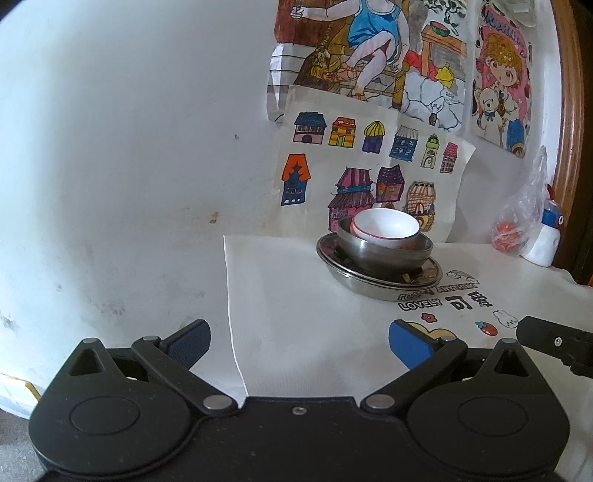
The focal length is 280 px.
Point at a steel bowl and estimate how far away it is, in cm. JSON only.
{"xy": [380, 261], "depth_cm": 30.7}
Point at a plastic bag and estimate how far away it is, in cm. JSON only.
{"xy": [522, 211], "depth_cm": 47.5}
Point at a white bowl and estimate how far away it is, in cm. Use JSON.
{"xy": [388, 228], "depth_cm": 34.8}
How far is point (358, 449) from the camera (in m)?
0.044
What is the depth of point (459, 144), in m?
0.454
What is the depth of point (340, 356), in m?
0.224
